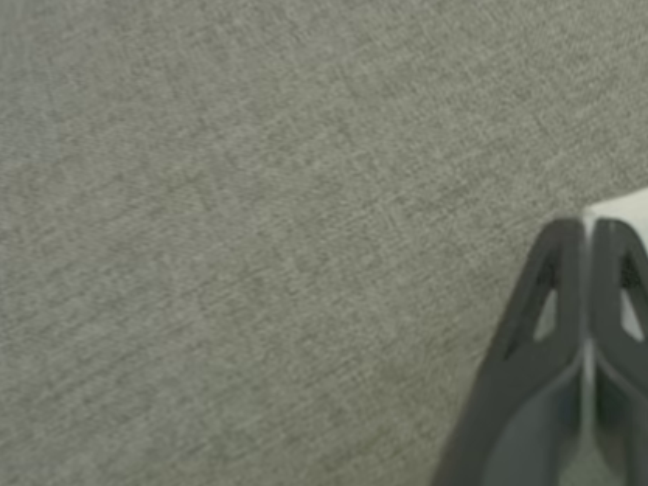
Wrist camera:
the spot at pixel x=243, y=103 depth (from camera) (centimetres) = 15.2
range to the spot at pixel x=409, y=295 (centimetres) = 13.1
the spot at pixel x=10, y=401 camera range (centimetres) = 14.8
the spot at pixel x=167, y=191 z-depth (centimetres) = 15.1
